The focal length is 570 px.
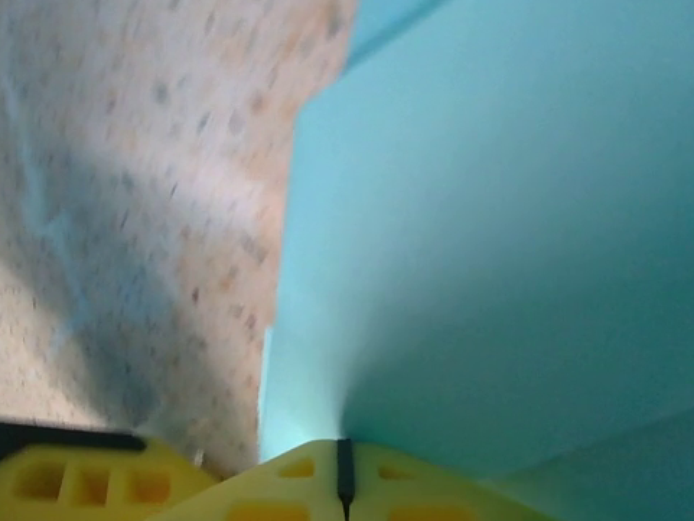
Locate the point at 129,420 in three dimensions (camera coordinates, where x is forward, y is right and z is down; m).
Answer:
(0.172, -0.067, 0.049)

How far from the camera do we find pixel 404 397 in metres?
0.09

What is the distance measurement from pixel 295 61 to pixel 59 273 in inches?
4.76

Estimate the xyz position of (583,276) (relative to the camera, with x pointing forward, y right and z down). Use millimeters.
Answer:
(64, 27, 2)

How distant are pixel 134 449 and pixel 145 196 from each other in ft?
0.20

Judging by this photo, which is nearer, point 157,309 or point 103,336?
point 157,309

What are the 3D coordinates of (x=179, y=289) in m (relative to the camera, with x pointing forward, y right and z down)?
(0.124, -0.037, 0.006)

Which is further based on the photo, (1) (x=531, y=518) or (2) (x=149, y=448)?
(2) (x=149, y=448)

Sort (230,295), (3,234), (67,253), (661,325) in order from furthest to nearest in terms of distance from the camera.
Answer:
(3,234), (67,253), (230,295), (661,325)

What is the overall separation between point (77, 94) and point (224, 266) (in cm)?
5.5

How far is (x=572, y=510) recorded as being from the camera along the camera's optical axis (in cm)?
7.5

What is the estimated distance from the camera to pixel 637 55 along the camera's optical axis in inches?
2.12

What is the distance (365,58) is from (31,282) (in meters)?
0.16

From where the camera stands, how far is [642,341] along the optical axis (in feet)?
0.20

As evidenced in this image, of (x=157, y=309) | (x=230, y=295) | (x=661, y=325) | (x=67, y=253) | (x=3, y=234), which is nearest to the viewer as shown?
(x=661, y=325)

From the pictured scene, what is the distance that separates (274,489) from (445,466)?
27mm

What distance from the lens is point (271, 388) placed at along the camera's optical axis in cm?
11.2

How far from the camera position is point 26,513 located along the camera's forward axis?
0.380 feet

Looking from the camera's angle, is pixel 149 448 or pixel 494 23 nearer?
pixel 494 23

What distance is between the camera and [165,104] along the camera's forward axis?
10.5 centimetres

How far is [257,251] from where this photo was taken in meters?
0.10

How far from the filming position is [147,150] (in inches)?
4.48
